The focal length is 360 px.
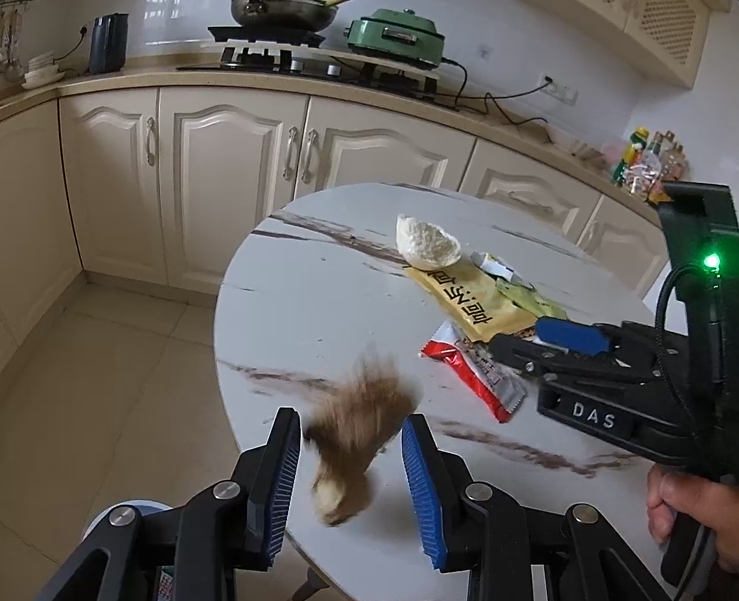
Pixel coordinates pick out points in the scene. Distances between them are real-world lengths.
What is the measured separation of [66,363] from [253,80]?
1.051 metres

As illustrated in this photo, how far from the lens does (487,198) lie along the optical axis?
100.8 centimetres

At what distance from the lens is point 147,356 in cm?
107.4

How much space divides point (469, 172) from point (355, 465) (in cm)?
95.8

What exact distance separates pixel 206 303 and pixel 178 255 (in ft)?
0.728

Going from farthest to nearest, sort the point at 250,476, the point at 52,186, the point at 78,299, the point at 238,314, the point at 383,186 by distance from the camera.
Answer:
the point at 78,299
the point at 52,186
the point at 383,186
the point at 238,314
the point at 250,476

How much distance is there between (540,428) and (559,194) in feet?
3.023

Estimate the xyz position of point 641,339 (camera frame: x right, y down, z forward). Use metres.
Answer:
(0.164, 0.019, 0.183)

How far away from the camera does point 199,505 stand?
2.72 inches

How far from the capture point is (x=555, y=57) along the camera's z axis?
46.06 inches

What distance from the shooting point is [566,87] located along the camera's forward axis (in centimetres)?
124.0

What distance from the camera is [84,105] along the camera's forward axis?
0.814m

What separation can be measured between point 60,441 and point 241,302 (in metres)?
0.977

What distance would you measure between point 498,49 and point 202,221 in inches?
50.44

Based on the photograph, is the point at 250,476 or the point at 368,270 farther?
the point at 368,270

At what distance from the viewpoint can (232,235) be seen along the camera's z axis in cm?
113.1

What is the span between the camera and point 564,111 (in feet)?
4.280

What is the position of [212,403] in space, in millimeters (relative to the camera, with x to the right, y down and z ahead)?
(-466, 300, 1022)

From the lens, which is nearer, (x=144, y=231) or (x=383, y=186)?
(x=383, y=186)

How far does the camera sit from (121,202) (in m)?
1.041

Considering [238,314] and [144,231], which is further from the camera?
[144,231]

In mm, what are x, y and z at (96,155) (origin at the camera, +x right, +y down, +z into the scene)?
(-876, -500, 928)

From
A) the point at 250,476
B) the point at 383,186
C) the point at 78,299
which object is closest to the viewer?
the point at 250,476
